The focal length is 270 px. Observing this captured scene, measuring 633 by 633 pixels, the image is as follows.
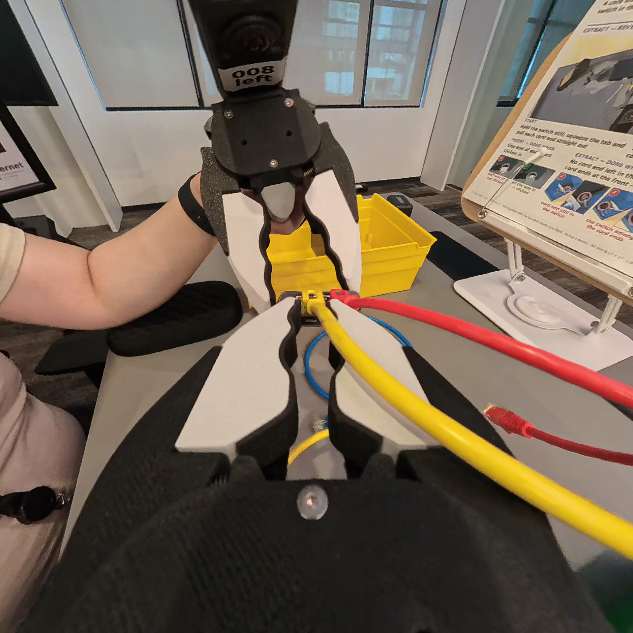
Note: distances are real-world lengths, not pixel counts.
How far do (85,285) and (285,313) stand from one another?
337 mm

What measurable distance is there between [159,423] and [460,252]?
648 mm

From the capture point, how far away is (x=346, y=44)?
7.734ft

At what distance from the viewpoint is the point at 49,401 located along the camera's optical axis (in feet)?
3.557

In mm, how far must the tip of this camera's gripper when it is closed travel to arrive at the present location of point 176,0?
2958

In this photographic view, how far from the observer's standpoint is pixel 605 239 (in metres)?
0.282

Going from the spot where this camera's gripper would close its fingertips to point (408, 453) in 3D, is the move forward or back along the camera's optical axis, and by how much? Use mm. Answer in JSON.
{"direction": "back", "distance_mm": 83}

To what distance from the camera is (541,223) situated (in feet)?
1.083

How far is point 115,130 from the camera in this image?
6.926ft

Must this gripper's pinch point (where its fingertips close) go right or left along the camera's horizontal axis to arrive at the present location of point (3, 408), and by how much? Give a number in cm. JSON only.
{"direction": "left", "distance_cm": 32.7}

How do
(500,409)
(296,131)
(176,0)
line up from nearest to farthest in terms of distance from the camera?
(296,131)
(500,409)
(176,0)

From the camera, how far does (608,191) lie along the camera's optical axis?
28.5 centimetres

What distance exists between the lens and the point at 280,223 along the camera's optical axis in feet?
0.782

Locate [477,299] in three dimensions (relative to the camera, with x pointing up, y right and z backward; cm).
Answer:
(2.9, 27.6, -45.6)

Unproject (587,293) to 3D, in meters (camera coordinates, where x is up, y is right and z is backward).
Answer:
(0.146, 1.731, -1.695)

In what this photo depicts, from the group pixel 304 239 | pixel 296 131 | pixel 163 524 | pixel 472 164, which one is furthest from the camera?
pixel 472 164

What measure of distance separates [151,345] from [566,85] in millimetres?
614

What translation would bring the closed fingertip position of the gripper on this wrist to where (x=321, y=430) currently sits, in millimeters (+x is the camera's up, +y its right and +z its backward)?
(-125, 7, -130)

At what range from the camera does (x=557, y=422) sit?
30.3 centimetres

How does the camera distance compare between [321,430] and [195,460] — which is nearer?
[195,460]

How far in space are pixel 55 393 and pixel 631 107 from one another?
5.697ft

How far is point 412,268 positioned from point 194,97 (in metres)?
2.725

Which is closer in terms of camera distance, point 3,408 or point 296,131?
point 296,131

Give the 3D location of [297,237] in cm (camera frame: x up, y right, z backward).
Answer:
(16.0, -3.9, -53.5)

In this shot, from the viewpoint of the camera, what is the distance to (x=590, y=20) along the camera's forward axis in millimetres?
305

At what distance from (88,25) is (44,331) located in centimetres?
208.6

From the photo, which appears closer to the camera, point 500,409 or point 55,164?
point 500,409
